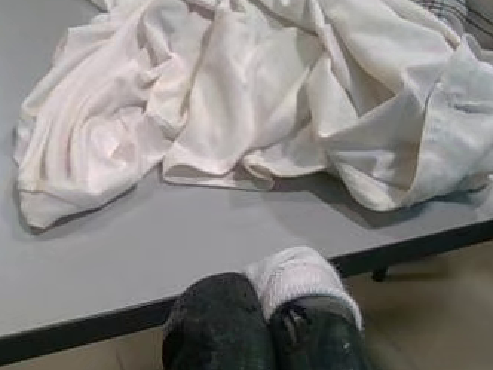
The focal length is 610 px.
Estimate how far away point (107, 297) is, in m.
0.28
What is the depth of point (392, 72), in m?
0.33
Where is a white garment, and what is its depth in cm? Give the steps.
Location: (285, 60)
Endpoints: (48, 75), (472, 53)
Size in pixels = sqrt((472 - 48)^2 + (75 - 53)^2) = 425 px
True size: about 28.4 cm
Depth = focal length * true size / size in pixels = 610 * 28.4 / 425 = 40.8 cm
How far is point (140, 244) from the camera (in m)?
0.32
